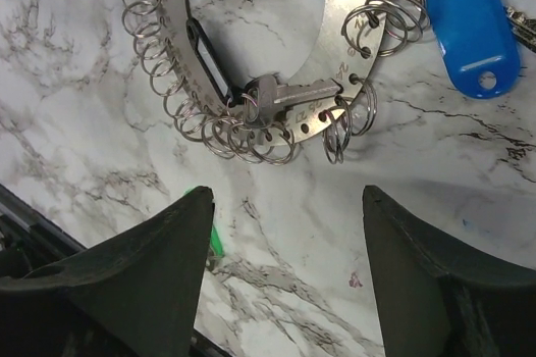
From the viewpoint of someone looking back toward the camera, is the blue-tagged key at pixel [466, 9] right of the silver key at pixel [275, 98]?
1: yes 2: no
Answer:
2: no
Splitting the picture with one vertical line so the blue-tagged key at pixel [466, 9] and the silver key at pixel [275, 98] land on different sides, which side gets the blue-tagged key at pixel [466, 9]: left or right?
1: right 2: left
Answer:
1: right
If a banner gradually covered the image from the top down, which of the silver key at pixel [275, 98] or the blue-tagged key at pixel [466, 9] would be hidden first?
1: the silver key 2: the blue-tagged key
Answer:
2: the blue-tagged key
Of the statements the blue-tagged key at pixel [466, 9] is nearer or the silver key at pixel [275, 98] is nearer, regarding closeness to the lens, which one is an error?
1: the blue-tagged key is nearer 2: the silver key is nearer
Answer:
2: the silver key is nearer
